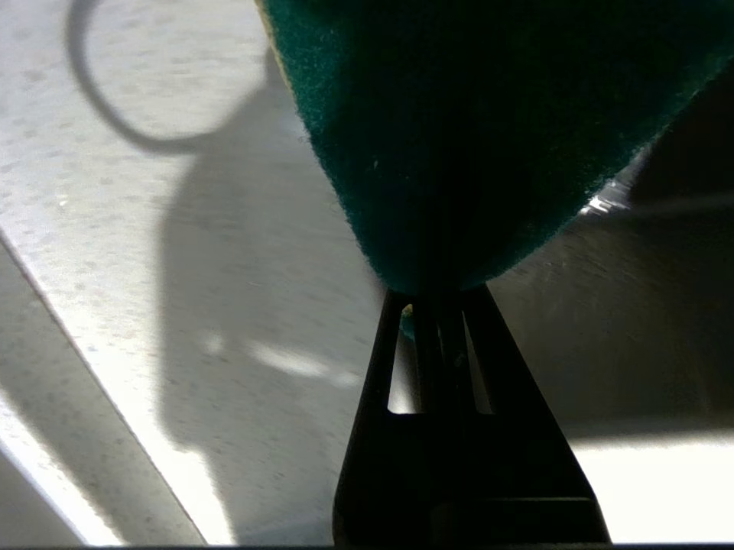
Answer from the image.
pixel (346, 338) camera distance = 22.2 centimeters.
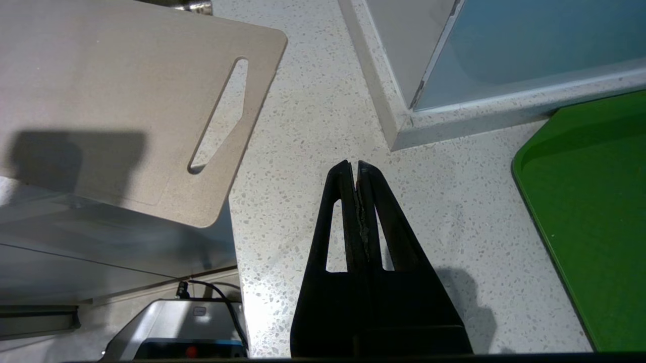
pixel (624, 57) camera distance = 26.9 centimeters.
